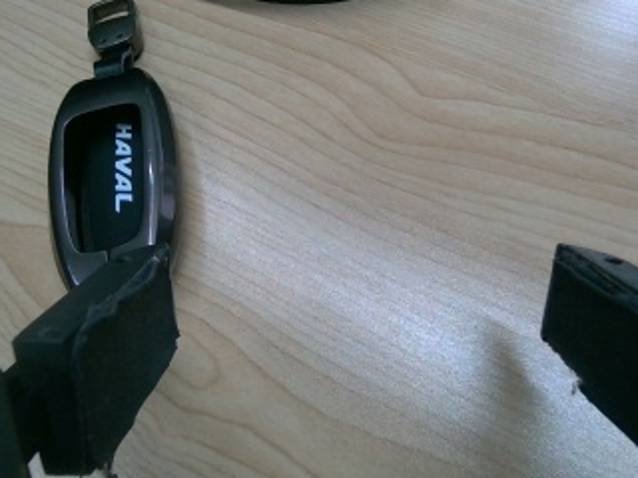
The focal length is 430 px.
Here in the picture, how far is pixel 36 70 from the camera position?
0.186 m

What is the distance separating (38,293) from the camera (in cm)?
13.4

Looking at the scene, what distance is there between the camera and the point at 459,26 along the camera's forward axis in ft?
0.570

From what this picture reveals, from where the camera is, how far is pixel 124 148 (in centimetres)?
14.6

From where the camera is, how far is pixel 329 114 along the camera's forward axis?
0.517 ft

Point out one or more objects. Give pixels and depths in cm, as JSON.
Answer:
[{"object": "dark key fob", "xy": [110, 180], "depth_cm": 14.0}]

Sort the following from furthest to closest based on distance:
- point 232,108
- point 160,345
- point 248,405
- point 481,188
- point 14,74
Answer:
point 14,74 → point 232,108 → point 481,188 → point 248,405 → point 160,345

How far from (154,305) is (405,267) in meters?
0.072

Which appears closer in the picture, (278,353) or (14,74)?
(278,353)

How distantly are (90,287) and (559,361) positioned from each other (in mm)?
110

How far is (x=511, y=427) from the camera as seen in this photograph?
0.104 m

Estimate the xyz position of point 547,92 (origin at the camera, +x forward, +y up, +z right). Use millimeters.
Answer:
(153, 52, 81)

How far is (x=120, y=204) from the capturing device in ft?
0.444

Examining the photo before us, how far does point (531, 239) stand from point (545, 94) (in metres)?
0.060

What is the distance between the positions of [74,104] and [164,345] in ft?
0.340

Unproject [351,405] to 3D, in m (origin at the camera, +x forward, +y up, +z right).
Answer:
(0.110, -0.042, 0.008)

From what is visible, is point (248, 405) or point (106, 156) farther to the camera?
point (106, 156)

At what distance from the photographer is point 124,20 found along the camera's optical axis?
0.178 metres
